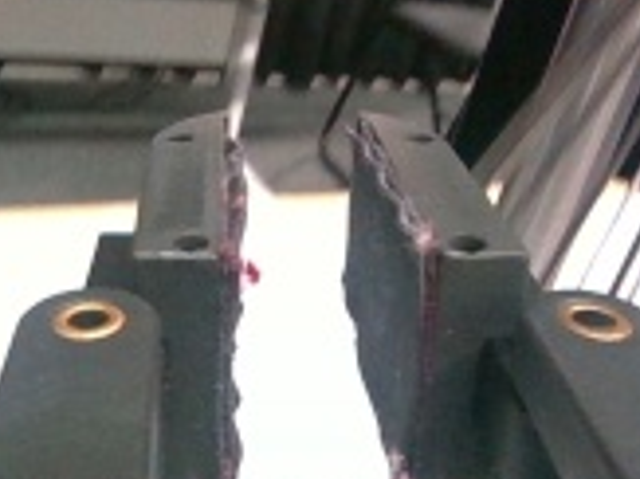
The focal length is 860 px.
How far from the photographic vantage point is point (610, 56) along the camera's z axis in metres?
0.18

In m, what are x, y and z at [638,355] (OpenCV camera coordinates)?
(0.025, 0.009, 0.072)

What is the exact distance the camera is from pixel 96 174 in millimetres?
1847

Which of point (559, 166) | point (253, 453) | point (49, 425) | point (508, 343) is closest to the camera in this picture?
point (49, 425)

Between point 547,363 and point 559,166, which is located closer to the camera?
point 547,363

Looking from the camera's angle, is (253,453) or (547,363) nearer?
(547,363)

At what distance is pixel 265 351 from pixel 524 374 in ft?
1.11

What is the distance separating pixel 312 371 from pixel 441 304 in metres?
0.33

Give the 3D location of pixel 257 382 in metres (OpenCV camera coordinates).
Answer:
(-0.029, 0.063, 0.387)

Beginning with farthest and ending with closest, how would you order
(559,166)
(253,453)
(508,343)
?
(253,453)
(559,166)
(508,343)

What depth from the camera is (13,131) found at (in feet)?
6.27

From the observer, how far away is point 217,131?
10.1 cm

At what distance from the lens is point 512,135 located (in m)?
0.19

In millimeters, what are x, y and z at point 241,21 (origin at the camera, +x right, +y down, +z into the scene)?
(-172, -474, 1818)

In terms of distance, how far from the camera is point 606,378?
0.07 meters

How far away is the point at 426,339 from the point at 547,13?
1.56 metres

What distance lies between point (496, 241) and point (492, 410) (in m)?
0.02

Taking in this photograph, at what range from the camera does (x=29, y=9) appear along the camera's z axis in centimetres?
160.8

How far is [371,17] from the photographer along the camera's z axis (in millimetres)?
2362

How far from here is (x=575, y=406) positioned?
0.218 feet

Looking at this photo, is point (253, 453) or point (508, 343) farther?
point (253, 453)

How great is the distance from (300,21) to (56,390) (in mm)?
2277
